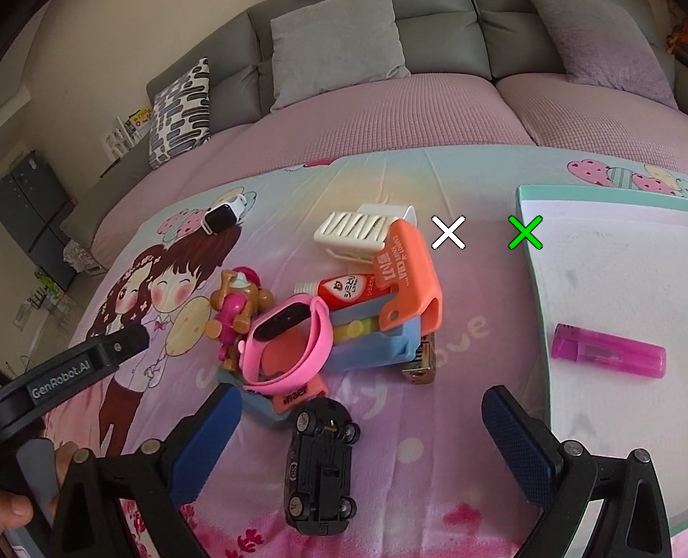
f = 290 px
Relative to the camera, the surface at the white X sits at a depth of 0.209m.
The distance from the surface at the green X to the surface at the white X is 0.069m.
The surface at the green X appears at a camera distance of 0.146m.
